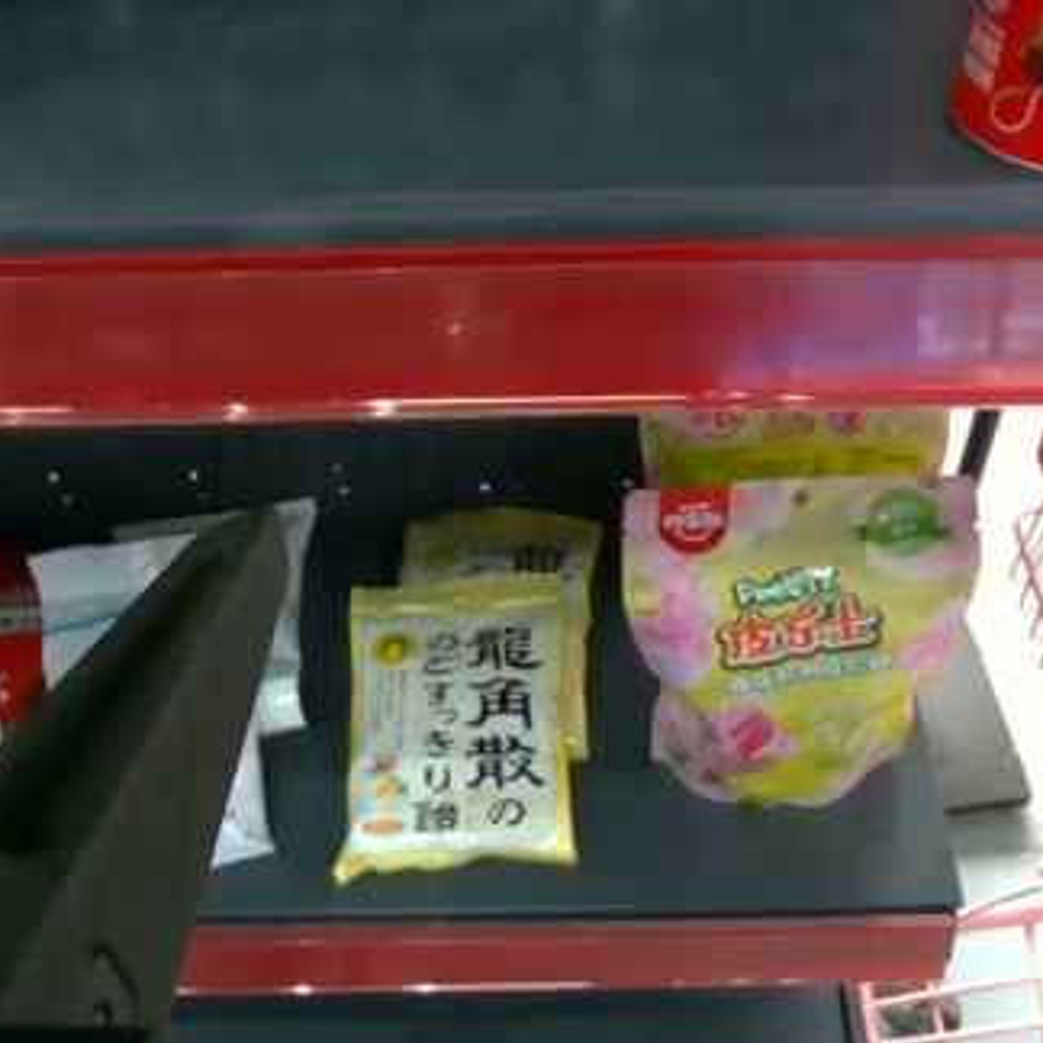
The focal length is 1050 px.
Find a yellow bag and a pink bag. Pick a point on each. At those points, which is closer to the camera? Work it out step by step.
Yellow bag: at (465, 725), depth: about 63.8 cm
Pink bag: at (799, 629), depth: about 54.0 cm
Depths: 54.0 < 63.8
Answer: pink bag
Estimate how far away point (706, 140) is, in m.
0.268
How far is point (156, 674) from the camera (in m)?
0.094
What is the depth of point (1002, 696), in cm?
128.1
